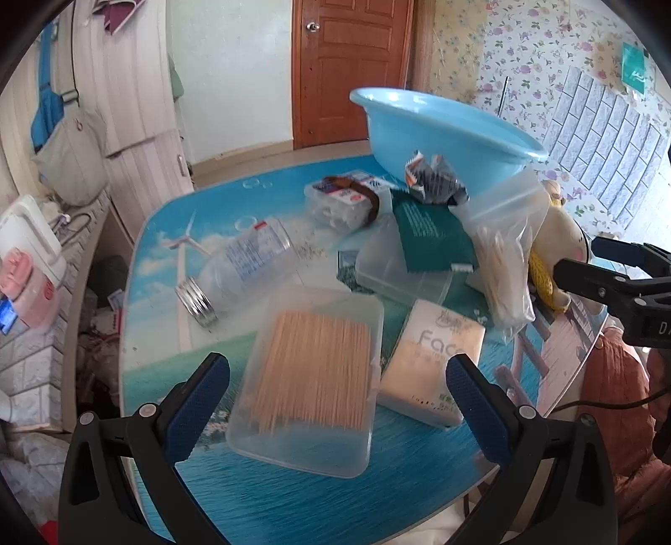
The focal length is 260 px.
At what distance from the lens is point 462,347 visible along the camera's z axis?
0.396ft

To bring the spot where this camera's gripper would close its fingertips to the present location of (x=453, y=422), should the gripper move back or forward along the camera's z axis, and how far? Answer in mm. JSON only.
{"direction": "back", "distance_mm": 29}

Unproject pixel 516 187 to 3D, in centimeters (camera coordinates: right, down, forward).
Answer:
(10.1, -5.3, 11.2)

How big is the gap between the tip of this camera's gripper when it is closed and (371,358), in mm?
23

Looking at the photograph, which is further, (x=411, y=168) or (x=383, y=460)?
(x=411, y=168)

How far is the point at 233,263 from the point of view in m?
0.143

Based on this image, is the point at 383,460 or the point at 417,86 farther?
the point at 417,86

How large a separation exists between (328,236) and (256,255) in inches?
2.93

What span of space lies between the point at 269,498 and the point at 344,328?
4.12 inches

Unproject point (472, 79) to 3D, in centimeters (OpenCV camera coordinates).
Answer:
(85.5, -126.9, 107.6)

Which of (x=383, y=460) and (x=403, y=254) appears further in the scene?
(x=403, y=254)

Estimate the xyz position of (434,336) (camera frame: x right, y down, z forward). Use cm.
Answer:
(5.1, 2.9, 12.6)

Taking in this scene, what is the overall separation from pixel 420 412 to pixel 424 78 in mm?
2027

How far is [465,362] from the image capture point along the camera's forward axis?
92 mm

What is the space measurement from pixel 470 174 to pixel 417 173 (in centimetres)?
9.1

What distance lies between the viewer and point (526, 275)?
0.121 m

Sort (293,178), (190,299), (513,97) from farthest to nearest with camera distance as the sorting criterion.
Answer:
(513,97) > (293,178) > (190,299)

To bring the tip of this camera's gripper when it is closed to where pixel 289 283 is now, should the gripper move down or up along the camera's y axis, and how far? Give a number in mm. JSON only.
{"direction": "up", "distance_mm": 33}

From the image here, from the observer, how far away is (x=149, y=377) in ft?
0.404

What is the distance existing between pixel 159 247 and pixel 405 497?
0.881 ft

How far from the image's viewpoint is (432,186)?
0.166 metres

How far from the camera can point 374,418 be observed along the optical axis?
11.8cm

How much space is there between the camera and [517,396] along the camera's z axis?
0.120 meters

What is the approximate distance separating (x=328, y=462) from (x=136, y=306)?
17.7 centimetres

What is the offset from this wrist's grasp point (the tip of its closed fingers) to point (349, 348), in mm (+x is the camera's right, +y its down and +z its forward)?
(7, 3, 9)

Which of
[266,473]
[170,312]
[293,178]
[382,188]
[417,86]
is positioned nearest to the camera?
[266,473]

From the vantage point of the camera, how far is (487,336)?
5.91 inches
